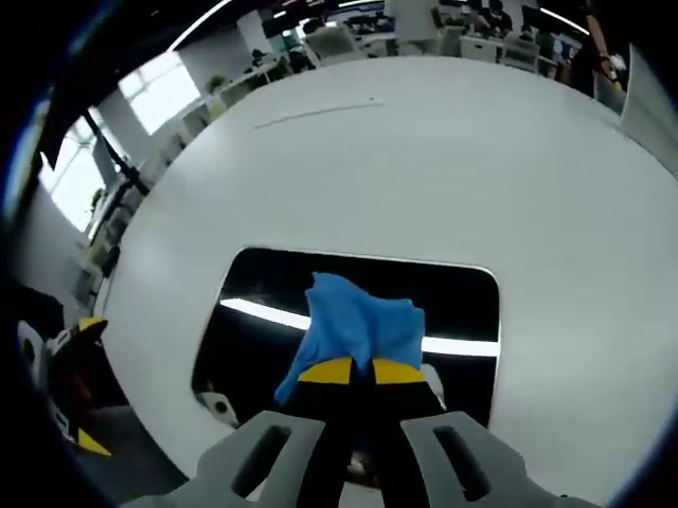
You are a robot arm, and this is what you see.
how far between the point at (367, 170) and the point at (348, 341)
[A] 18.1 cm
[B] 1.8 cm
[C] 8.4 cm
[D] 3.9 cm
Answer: [A]
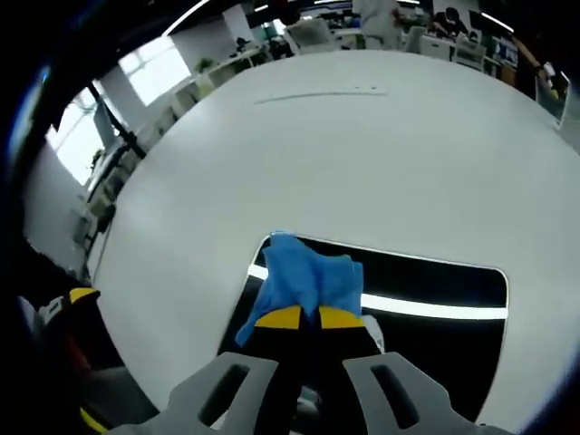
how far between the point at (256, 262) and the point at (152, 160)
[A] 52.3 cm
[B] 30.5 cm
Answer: [A]
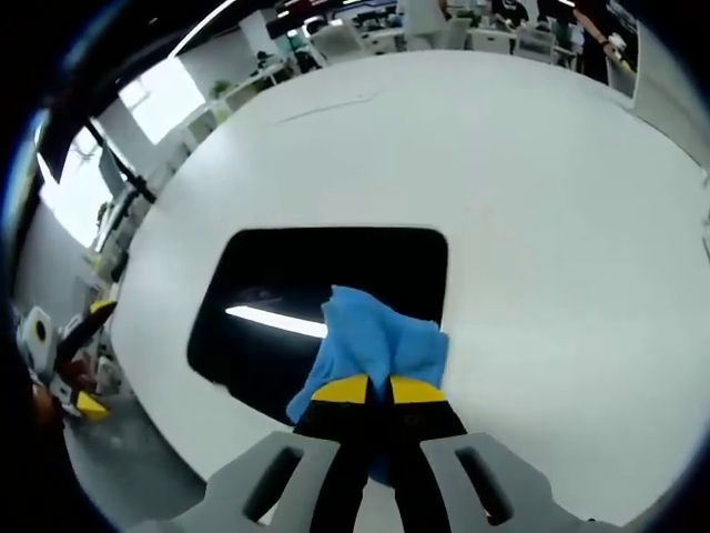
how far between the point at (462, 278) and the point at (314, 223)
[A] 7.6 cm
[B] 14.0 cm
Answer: [B]
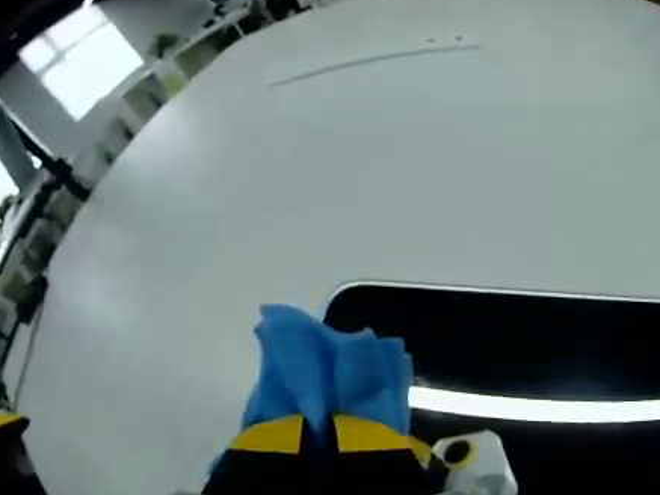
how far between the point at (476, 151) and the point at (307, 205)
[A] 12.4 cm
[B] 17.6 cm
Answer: [A]
